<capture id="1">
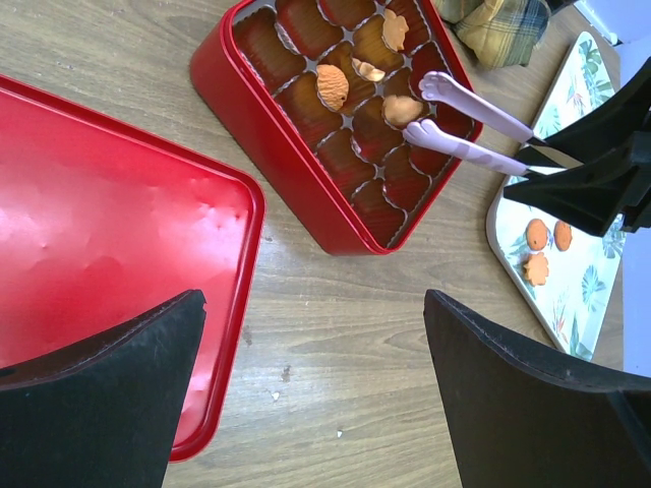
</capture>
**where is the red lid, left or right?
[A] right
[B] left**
B

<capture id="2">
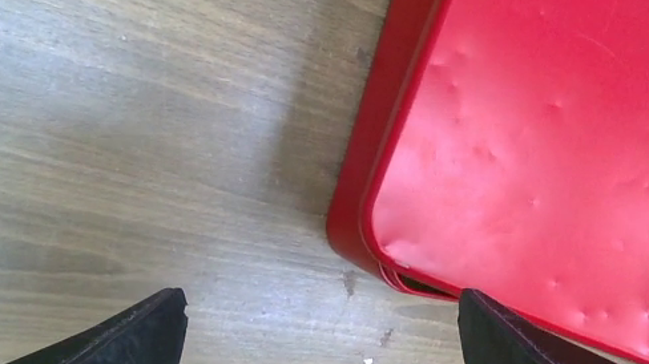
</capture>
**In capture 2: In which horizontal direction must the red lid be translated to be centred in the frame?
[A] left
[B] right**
A

